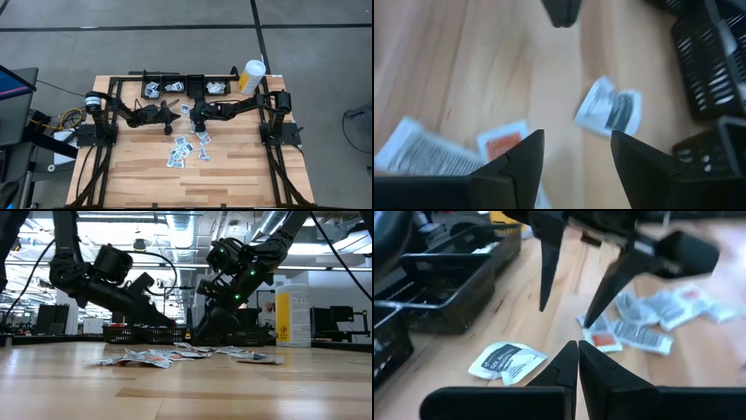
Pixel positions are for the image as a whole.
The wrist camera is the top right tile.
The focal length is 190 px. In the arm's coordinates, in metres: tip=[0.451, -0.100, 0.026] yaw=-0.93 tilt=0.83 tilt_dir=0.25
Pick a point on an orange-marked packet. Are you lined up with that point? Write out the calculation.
Orange-marked packet: pixel (505, 142)
Going straight down, the gripper lands at: (557, 146)
Error right in the picture ≈ -0.036 m
Error up in the picture ≈ 0.000 m
Picture right, in the arm's axes = (cos(yaw), sin(yaw)) = (cos(-0.93), sin(-0.93)) = (0.598, -0.802)
Picture up, in the arm's axes = (-sin(yaw), cos(yaw)) = (0.802, 0.598)
Move = error right · picture right + error up · picture up = -0.036 · (0.598, -0.802) + 0.000 · (0.802, 0.598) = (-0.022, 0.029) m
Target = tip + move = (0.451, -0.100) + (-0.022, 0.029) = (0.429, -0.071) m
Length of the move = √((-0.022)² + 0.029²) = 0.036 m
Lined up (within 0.02 m)? 0.036 ≥ 0.02, so no
